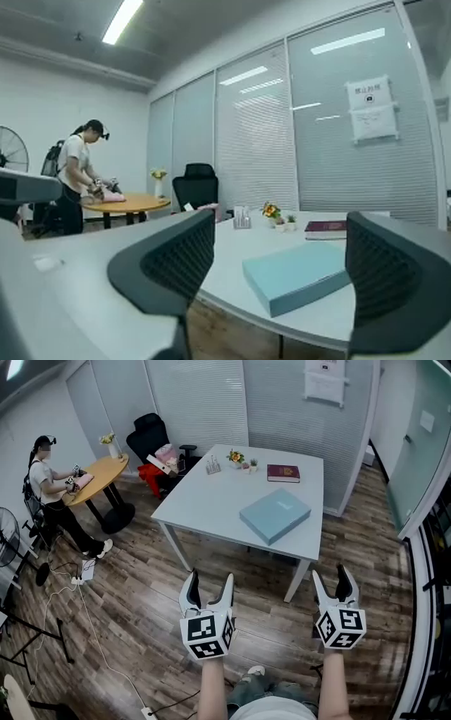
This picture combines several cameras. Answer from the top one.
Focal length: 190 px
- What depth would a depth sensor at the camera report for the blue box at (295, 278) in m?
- 0.52 m
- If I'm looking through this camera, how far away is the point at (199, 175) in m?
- 2.14 m
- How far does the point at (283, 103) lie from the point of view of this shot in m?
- 1.59 m
